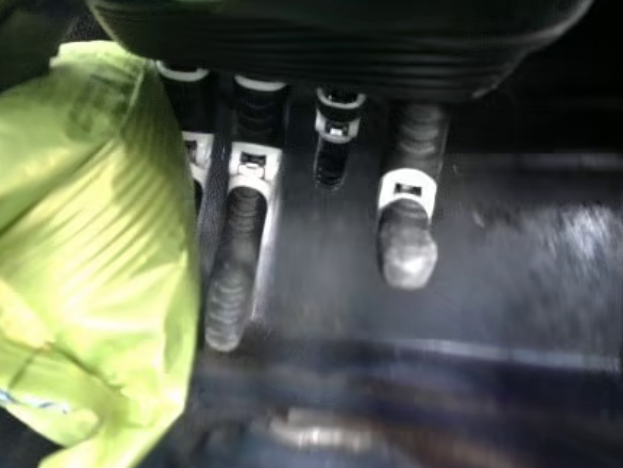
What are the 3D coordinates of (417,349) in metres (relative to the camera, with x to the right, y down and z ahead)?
(0.067, 0.074, 0.329)

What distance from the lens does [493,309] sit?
12.32 inches

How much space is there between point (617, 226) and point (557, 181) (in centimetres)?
4.6

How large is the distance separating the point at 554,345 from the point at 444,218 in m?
0.105

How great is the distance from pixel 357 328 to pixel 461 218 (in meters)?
0.099

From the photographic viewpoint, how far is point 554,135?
29.8cm

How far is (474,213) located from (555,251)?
5.6cm

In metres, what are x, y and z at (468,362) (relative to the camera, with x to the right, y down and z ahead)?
(0.096, 0.080, 0.314)

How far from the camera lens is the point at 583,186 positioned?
11.51 inches

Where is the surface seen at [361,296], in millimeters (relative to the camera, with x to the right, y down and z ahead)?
(33, 41, 347)

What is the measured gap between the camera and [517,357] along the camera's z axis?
304 mm

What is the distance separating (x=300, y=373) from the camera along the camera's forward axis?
12.77 inches

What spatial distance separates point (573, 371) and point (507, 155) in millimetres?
137

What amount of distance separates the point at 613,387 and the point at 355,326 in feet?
0.548

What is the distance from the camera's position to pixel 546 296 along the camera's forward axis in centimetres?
30.0

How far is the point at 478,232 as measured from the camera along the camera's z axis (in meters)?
0.319

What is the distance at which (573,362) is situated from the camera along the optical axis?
28.8cm

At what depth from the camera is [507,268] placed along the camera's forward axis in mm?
310
